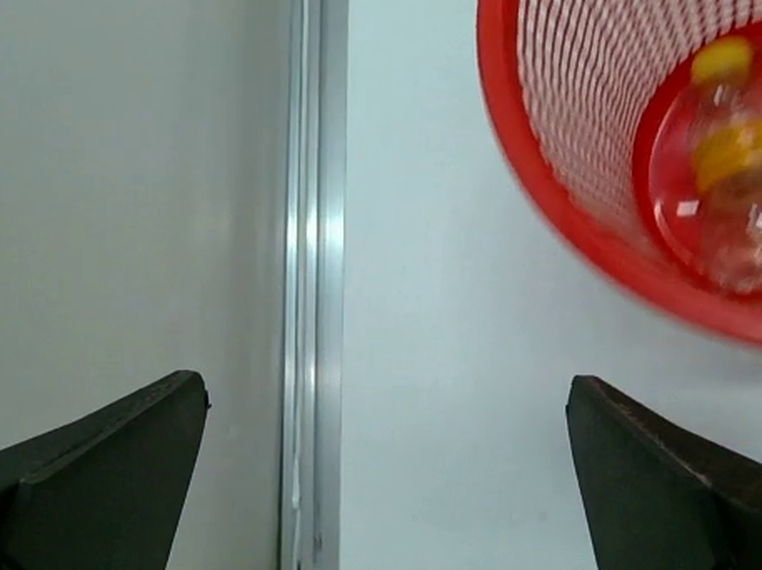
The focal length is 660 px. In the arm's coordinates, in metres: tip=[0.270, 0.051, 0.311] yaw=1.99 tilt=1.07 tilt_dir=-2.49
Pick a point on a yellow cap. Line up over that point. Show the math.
Yellow cap: pixel (724, 57)
Spot straight below the gripper: (580, 399)
Offset right in the picture ≈ 0.095 m
Offset up in the picture ≈ 0.192 m
Picture right, in the arm's axes = (cos(yaw), sin(yaw)) = (cos(1.99), sin(1.99)) = (-0.407, 0.913)
Picture up, in the arm's axes = (-sin(yaw), cos(yaw)) = (-0.913, -0.407)
Move = offset right × picture right + offset up × picture up = 0.095 × (-0.407, 0.913) + 0.192 × (-0.913, -0.407) = (-0.214, 0.009) m
New position = tip + move = (0.270, 0.051) + (-0.214, 0.009) = (0.056, 0.060) m
Length of the move = √((-0.214)² + 0.009²) = 0.214 m
Lined up before moving (within 0.02 m)? 0.214 ≥ 0.02, so no
